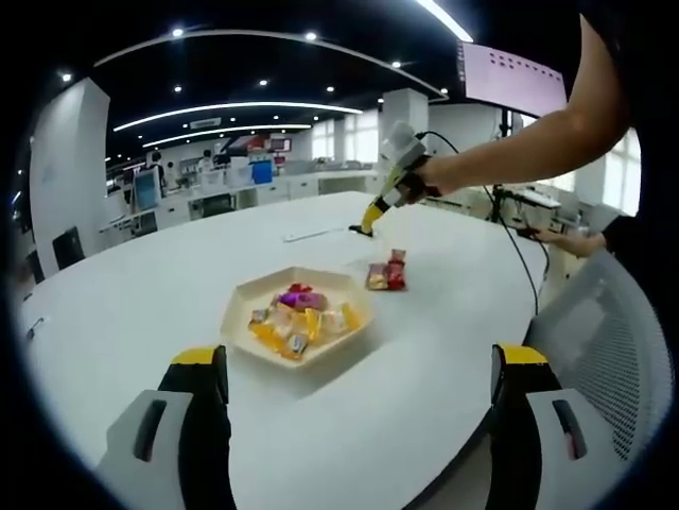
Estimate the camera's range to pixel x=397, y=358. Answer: Around 0.25 m.
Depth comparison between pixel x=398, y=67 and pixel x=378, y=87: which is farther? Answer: Pixel x=378, y=87, it's more distant.
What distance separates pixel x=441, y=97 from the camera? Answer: Roughly 3.99 m from the viewpoint.
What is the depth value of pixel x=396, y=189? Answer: It's 0.38 m away.
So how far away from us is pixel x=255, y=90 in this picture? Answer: It's roughly 3.63 m from the lens.
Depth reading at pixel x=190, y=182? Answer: Estimated at 4.10 m.
